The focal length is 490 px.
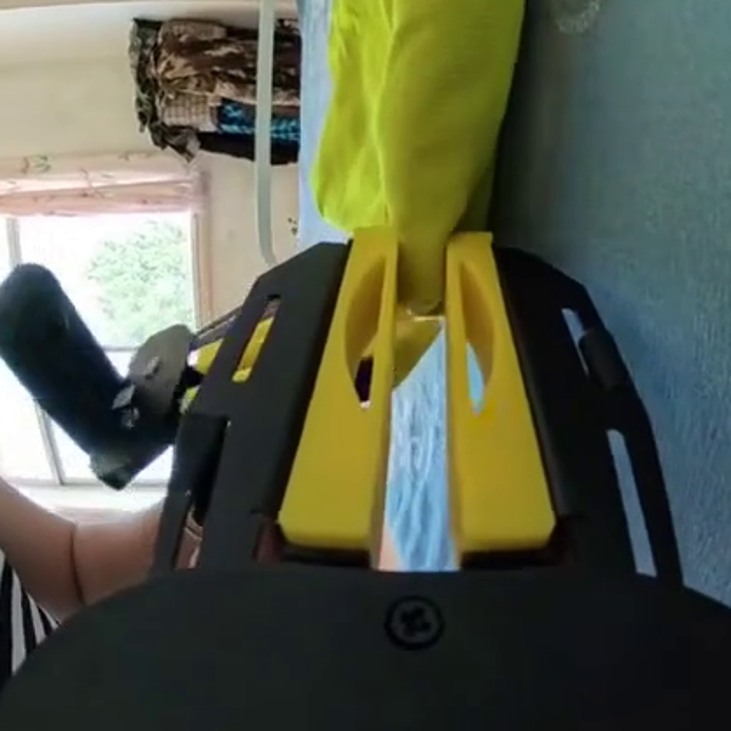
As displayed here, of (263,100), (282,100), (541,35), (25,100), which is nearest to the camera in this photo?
(541,35)

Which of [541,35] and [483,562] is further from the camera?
[541,35]

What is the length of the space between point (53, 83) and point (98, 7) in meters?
1.13

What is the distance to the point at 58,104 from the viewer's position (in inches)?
97.34

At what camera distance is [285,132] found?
90.31 inches

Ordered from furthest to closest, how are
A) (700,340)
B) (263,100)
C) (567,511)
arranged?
(263,100) → (700,340) → (567,511)

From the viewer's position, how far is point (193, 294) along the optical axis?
3.31 meters

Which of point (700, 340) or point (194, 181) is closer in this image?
point (700, 340)

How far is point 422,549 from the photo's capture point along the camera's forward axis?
329 millimetres

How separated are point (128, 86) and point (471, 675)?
10.931 feet

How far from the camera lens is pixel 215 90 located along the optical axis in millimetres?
1915

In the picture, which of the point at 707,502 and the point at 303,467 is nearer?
the point at 303,467

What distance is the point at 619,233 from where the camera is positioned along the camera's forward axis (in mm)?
120

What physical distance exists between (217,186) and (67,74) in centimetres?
124.0

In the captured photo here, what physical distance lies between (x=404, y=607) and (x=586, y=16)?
15.7 cm

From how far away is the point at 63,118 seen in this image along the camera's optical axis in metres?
2.52

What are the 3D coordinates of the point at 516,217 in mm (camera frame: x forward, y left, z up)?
(173, -57, 55)

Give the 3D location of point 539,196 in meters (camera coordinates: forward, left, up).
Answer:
(0.157, -0.061, 0.058)

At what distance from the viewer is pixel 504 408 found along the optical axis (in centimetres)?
7.8

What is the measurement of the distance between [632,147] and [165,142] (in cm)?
253.8

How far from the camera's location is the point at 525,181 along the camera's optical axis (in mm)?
165

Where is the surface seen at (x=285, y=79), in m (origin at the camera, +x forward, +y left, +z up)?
(1.932, 0.389, 1.256)

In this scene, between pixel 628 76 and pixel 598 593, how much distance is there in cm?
12.4
